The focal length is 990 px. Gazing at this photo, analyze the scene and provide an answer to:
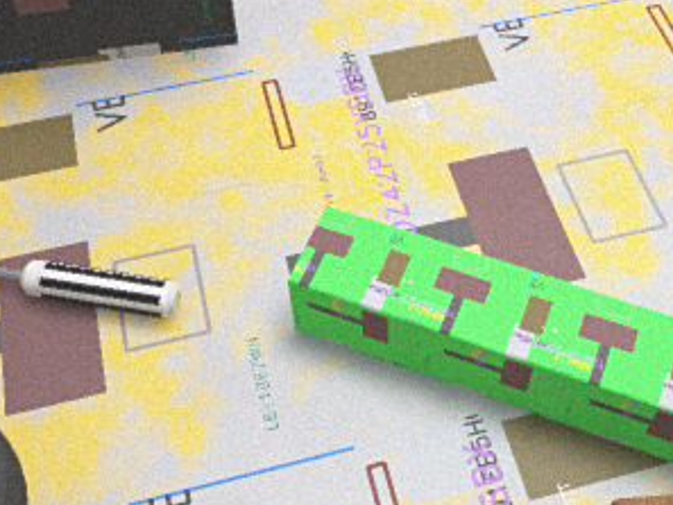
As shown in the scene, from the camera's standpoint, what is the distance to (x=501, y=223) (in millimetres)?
458

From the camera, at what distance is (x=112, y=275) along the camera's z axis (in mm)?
432

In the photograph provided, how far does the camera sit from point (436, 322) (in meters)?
0.383

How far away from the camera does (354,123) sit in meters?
0.495

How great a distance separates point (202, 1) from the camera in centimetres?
49.8

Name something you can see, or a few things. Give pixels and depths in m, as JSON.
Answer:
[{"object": "screwdriver", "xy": [89, 286], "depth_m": 0.430}, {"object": "box", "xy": [533, 343], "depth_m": 0.377}]
